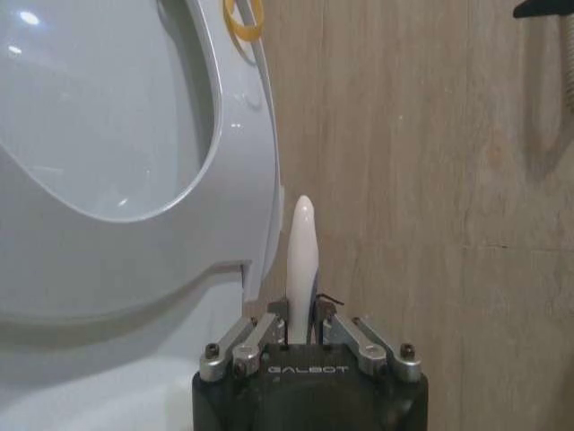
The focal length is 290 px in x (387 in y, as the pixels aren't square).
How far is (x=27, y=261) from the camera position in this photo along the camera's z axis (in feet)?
0.662

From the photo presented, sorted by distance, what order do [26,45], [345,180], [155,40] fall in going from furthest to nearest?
[345,180] → [155,40] → [26,45]

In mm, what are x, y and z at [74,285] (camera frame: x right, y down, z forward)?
(-169, 38, 228)

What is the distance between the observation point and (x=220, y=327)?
35.2 centimetres

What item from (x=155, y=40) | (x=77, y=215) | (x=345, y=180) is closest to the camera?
(x=77, y=215)

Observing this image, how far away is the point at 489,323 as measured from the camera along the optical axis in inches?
17.93

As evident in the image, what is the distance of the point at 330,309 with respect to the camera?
0.560 ft

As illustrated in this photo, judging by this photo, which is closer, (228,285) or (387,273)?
(228,285)

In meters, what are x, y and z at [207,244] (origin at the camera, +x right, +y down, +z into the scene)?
(-0.088, 0.019, 0.315)

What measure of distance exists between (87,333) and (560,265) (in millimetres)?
583

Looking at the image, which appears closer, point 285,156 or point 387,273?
point 387,273

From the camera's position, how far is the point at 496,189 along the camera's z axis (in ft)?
1.509

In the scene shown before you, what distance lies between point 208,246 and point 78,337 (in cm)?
12.8

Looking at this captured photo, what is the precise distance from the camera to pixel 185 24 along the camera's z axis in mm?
351

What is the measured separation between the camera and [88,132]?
28.0 centimetres

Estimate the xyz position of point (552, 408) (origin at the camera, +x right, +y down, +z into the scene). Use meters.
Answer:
(0.369, 0.196, 0.404)

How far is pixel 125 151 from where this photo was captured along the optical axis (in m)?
0.305

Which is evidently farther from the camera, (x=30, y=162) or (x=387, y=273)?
(x=387, y=273)

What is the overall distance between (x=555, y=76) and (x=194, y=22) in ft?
1.672

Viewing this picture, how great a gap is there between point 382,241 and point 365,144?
0.516 ft

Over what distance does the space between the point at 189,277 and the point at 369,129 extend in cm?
44.6

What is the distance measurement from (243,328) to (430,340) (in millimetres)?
461

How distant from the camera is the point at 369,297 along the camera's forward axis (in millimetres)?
584
